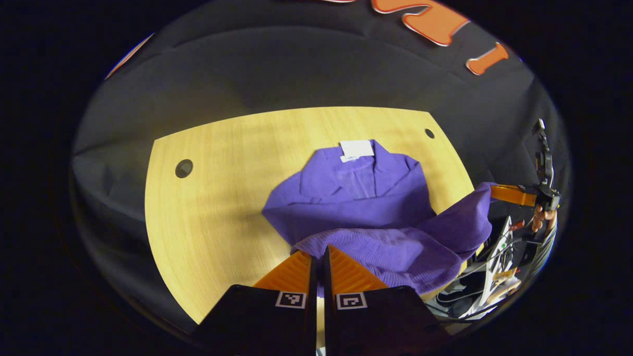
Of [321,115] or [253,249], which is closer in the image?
[253,249]

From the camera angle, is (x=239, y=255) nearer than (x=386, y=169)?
Yes

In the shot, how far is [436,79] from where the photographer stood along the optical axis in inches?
11.31

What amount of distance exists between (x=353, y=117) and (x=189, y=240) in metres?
0.613

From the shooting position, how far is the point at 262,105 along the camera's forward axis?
0.370 m

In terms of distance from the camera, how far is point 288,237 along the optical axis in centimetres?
32.3

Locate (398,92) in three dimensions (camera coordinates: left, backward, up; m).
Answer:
(-0.243, -0.394, 0.292)

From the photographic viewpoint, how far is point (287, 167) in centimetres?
41.2

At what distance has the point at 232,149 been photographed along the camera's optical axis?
1.322 feet

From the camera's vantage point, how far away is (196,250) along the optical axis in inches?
10.94

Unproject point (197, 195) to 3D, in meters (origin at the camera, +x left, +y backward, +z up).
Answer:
(0.294, -0.335, -0.047)

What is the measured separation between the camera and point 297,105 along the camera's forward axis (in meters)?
0.423

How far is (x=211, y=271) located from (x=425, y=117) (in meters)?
0.954

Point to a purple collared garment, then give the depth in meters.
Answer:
[362,198], 0.385 meters

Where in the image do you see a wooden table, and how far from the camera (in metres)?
[216,214], 0.328 metres

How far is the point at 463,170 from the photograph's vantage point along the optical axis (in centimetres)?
52.6

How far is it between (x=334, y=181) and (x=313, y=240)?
0.257 metres

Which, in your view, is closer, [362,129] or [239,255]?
[239,255]

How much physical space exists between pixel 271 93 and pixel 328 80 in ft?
0.438
